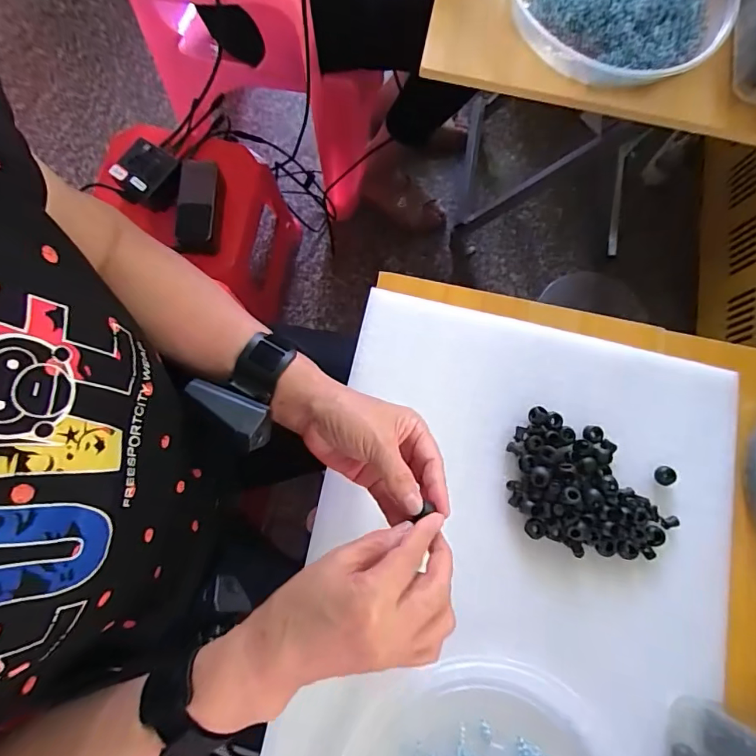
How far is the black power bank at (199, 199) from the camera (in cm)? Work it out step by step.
Endpoints: (199, 160), (193, 250)
Actual size ≈ 14.5 cm
Size in the image = √((199 − 193)² + (250 − 160)²) = 90 px
Focal length ≈ 460 px
Distance from the camera = focal length × actual size ÷ size in the image = 460 × 14.5 ÷ 90 = 74.1 cm
